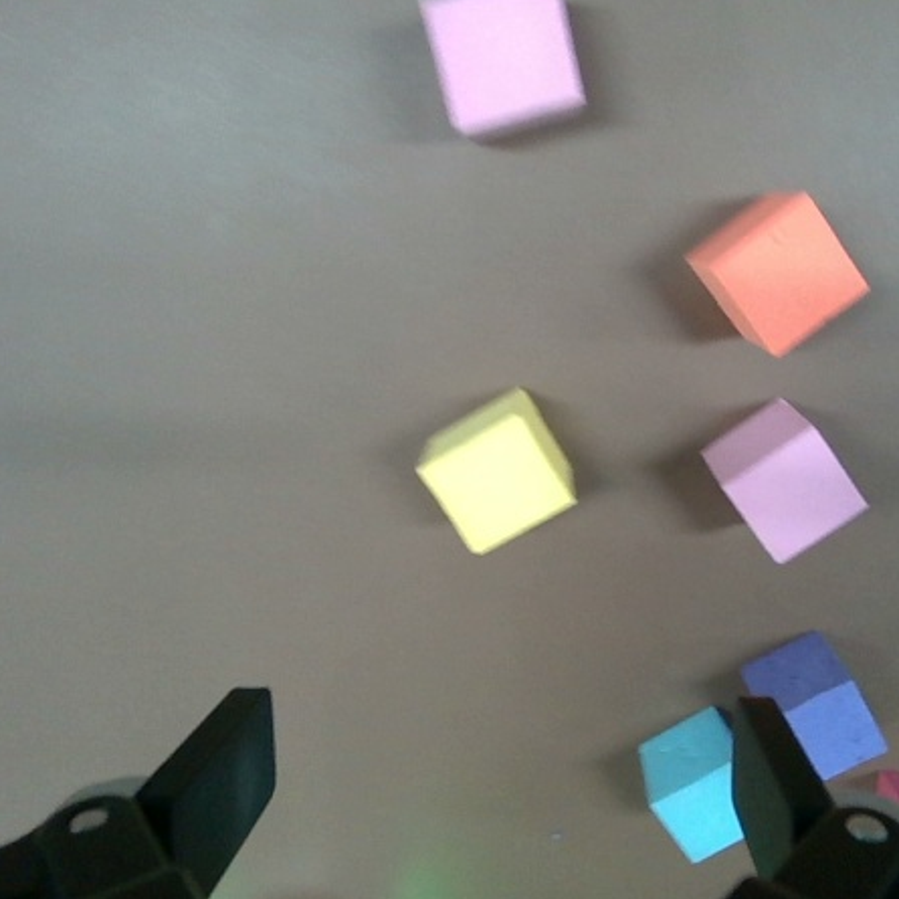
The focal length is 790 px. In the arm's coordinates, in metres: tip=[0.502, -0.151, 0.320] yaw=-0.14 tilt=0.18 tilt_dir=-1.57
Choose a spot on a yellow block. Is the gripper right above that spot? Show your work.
Yellow block: at (495, 469)
Spot straight below the gripper: (521, 424)
Gap right in the picture ~ -0.015 m
Gap up in the picture ~ -0.025 m
Picture right, in the arm's axes = (cos(yaw), sin(yaw)) = (cos(-0.14), sin(-0.14)) = (0.990, -0.140)
Picture up, in the arm's axes = (-sin(yaw), cos(yaw)) = (0.140, 0.990)
Move = gap right * picture right + gap up * picture up = -0.015 * (0.990, -0.140) + (-0.025) * (0.140, 0.990) = (-0.018, -0.023) m
Goal = tip + move = (0.502, -0.151) + (-0.018, -0.023) = (0.484, -0.174) m
Length of the move = sqrt((-0.018)**2 + (-0.023)**2) = 0.029 m
Lined up (within 0.02 m)? 0.029 >= 0.02, so no
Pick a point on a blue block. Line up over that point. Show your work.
Blue block: at (689, 758)
Spot straight below the gripper: (521, 424)
Gap right in the picture ~ 0.103 m
Gap up in the picture ~ -0.238 m
Picture right, in the arm's axes = (cos(yaw), sin(yaw)) = (cos(-0.14), sin(-0.14)) = (0.990, -0.140)
Picture up, in the arm's axes = (-sin(yaw), cos(yaw)) = (0.140, 0.990)
Move = gap right * picture right + gap up * picture up = 0.103 * (0.990, -0.140) + (-0.238) * (0.140, 0.990) = (0.069, -0.250) m
Goal = tip + move = (0.502, -0.151) + (0.069, -0.250) = (0.571, -0.401) m
Length of the move = sqrt(0.069**2 + (-0.250)**2) = 0.259 m
Lined up before the move (within 0.02 m)? 0.259 >= 0.02, so no
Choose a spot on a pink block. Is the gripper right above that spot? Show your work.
Pink block: at (495, 27)
Spot straight below the gripper: (521, 424)
Gap right in the picture ~ -0.007 m
Gap up in the picture ~ 0.193 m
Picture right, in the arm's axes = (cos(yaw), sin(yaw)) = (cos(-0.14), sin(-0.14)) = (0.990, -0.140)
Picture up, in the arm's axes = (-sin(yaw), cos(yaw)) = (0.140, 0.990)
Move = gap right * picture right + gap up * picture up = -0.007 * (0.990, -0.140) + 0.193 * (0.140, 0.990) = (0.020, 0.192) m
Goal = tip + move = (0.502, -0.151) + (0.020, 0.192) = (0.522, 0.041) m
Length of the move = sqrt(0.020**2 + 0.192**2) = 0.193 m
Lined up (within 0.02 m)? 0.193 >= 0.02, so no
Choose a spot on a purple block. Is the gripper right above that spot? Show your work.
Purple block: at (774, 465)
Spot straight below the gripper: (521, 424)
Gap right in the picture ~ 0.137 m
Gap up in the picture ~ -0.026 m
Picture right, in the arm's axes = (cos(yaw), sin(yaw)) = (cos(-0.14), sin(-0.14)) = (0.990, -0.140)
Picture up, in the arm's axes = (-sin(yaw), cos(yaw)) = (0.140, 0.990)
Move = gap right * picture right + gap up * picture up = 0.137 * (0.990, -0.140) + (-0.026) * (0.140, 0.990) = (0.132, -0.045) m
Goal = tip + move = (0.502, -0.151) + (0.132, -0.045) = (0.634, -0.196) m
Length of the move = sqrt(0.132**2 + (-0.045)**2) = 0.139 m
Lined up (within 0.02 m)? 0.139 >= 0.02, so no
